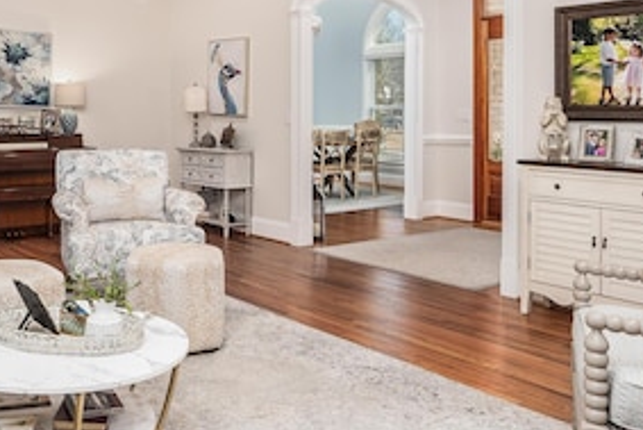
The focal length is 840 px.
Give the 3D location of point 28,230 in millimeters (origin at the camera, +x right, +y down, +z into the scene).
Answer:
(-2678, 140, 7337)

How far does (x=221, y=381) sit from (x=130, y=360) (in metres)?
1.28

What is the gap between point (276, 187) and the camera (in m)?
7.57

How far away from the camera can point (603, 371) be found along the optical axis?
7.06 feet

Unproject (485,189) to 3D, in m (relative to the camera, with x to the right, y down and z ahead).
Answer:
(1.62, -0.24, 9.02)

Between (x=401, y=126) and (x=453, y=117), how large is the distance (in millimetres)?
3046

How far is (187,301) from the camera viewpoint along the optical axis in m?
3.86

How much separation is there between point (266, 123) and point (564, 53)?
299cm

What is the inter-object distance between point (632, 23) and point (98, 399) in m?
3.82

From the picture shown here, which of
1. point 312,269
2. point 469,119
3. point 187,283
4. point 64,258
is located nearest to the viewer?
point 187,283

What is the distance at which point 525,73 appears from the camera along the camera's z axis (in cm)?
554

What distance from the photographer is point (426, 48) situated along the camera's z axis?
9497 millimetres

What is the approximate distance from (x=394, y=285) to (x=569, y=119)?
1484 millimetres

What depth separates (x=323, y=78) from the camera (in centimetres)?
1231

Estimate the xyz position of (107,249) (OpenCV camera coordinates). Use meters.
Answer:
(-1.21, 0.19, 4.60)

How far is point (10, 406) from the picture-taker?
90.5 inches

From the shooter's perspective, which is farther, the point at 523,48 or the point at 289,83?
the point at 289,83

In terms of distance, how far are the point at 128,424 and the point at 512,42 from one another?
13.1 feet

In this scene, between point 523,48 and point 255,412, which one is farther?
point 523,48

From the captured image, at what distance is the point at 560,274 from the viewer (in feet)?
16.6

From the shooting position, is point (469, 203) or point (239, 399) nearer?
point (239, 399)

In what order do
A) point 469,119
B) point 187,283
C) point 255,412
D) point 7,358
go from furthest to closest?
point 469,119, point 187,283, point 255,412, point 7,358

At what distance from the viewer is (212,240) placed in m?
7.48
